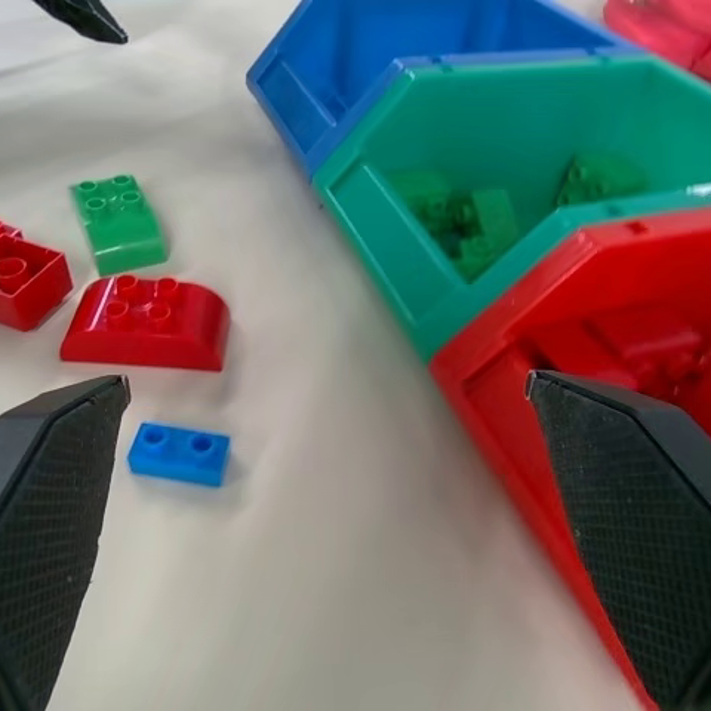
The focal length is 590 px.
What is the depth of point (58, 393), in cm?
8.5
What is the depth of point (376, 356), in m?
0.238
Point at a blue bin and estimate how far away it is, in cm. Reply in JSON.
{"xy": [336, 52], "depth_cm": 34.0}
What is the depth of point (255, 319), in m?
0.251
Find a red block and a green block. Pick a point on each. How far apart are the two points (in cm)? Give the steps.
Red block: at (132, 322), depth ~ 22.0 cm
Green block: at (120, 221), depth ~ 27.1 cm
Offset across the image ~ 5.4 cm
Depth offset = 27.1 - 22.0 = 5.1 cm
Total distance = sqrt(offset across the image**2 + depth offset**2) = sqrt(5.4**2 + 5.1**2) = 7.4 cm
